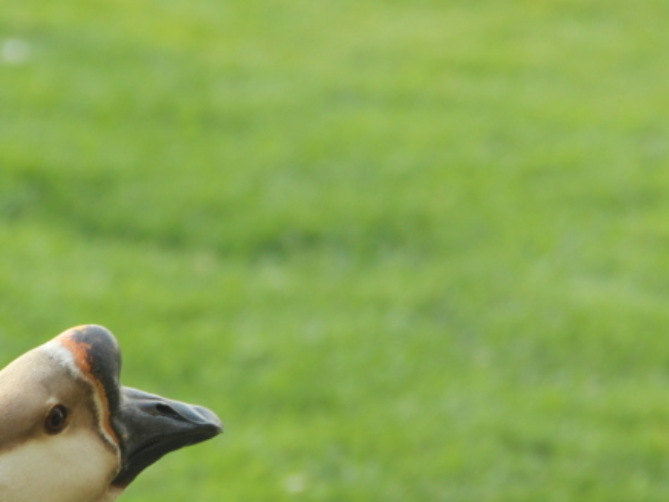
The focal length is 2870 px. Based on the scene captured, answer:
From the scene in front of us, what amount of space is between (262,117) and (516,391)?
3.77m

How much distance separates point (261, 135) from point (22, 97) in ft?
3.95

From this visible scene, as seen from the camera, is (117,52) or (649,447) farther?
(117,52)

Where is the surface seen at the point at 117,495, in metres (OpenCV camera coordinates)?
(-0.30, 0.34, 3.97)

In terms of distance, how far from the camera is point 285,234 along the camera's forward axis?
1181cm

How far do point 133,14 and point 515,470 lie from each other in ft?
21.8

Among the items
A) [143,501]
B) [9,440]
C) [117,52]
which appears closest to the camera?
[9,440]

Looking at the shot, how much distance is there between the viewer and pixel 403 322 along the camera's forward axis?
10.7 m

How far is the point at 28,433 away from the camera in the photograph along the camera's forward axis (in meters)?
3.66

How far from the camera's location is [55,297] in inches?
417

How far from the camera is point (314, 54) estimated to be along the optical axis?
1498cm

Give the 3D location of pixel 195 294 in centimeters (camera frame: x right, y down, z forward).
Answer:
(-52, 16, 1079)

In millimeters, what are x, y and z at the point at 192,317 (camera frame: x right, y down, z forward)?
(-528, 247, 10622)

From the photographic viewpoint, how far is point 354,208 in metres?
12.1

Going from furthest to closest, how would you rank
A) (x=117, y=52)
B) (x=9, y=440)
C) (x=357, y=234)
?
(x=117, y=52) → (x=357, y=234) → (x=9, y=440)

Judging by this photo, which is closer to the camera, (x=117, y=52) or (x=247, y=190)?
(x=247, y=190)

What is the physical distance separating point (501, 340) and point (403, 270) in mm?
947

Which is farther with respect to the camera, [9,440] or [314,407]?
[314,407]

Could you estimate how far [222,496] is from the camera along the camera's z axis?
8871 millimetres

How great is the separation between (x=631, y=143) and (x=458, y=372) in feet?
11.2

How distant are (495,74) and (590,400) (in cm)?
507

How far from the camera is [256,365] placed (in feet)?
33.4

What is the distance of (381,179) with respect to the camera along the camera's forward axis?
1257 cm
